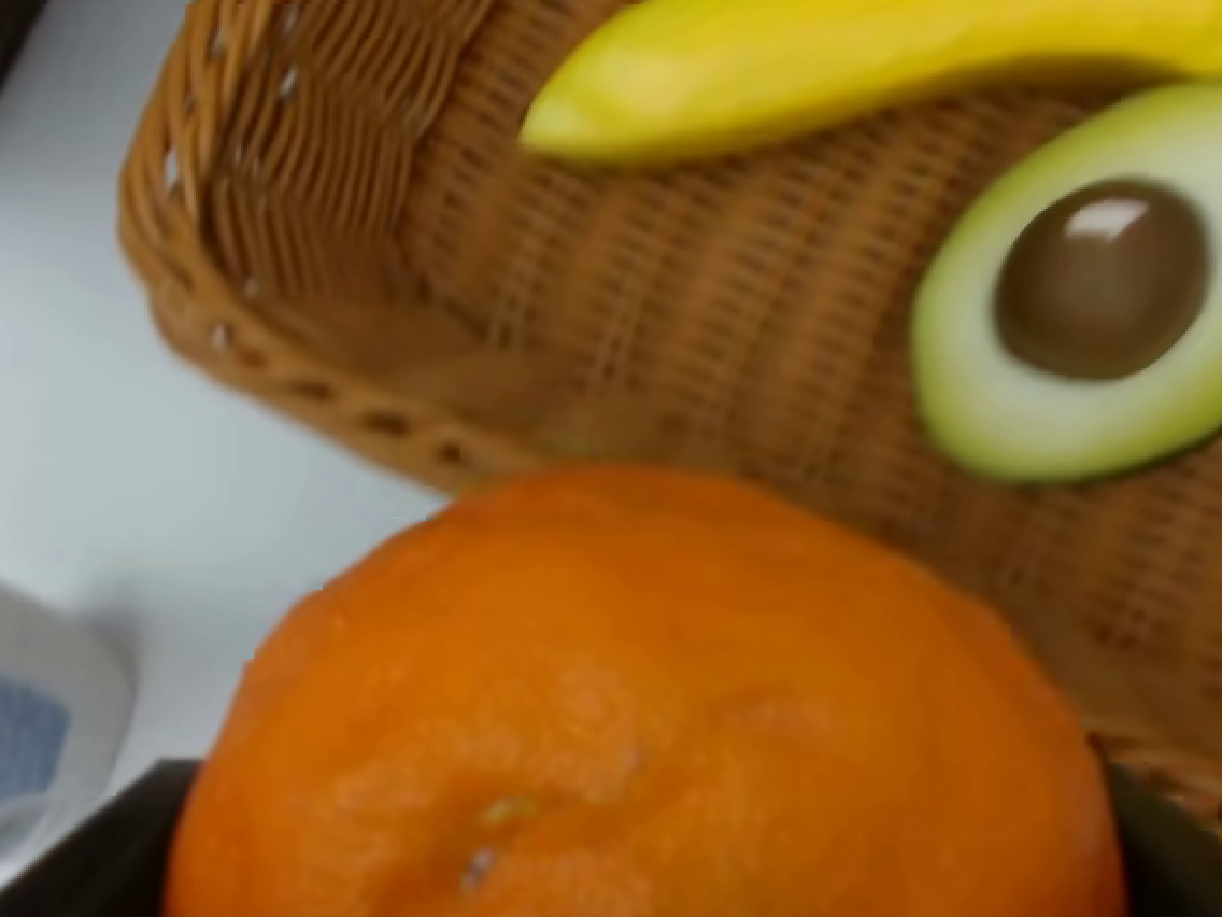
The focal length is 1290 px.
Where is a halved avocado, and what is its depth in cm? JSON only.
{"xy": [1106, 323], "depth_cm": 23.4}
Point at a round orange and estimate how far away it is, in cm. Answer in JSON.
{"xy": [644, 745], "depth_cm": 8.1}
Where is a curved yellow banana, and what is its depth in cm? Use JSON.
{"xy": [876, 57], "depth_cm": 25.0}
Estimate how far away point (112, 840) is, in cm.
10.7
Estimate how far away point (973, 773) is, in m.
0.086
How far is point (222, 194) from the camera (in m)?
0.223
